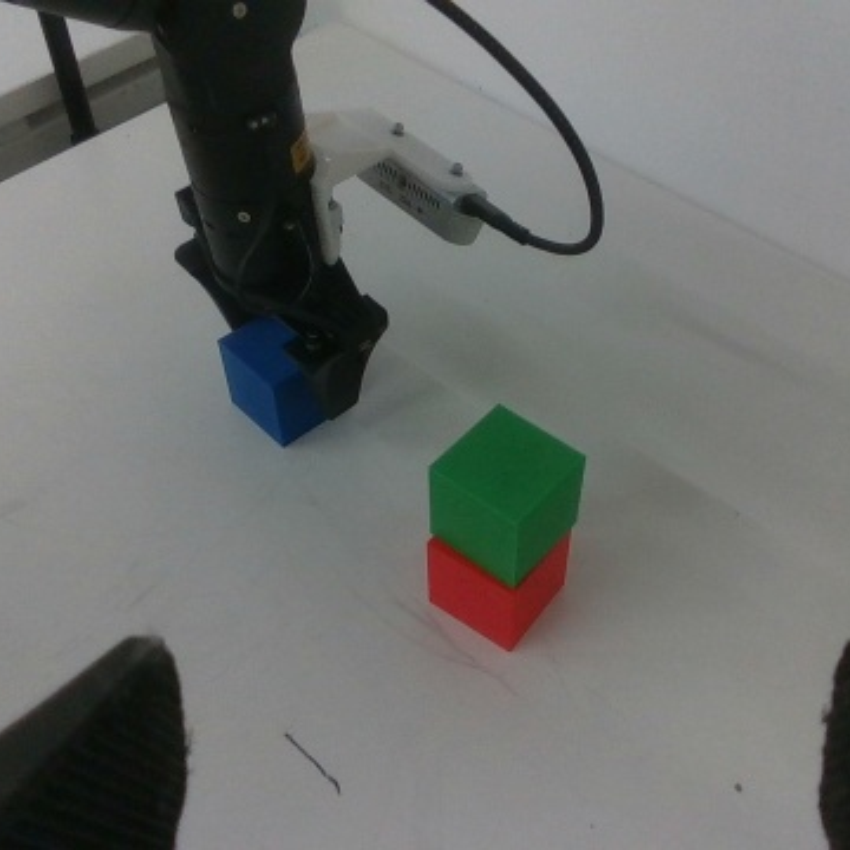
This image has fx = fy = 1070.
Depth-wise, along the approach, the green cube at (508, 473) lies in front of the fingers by 32.6 centimetres.
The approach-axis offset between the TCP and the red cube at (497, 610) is 33.7 centimetres.
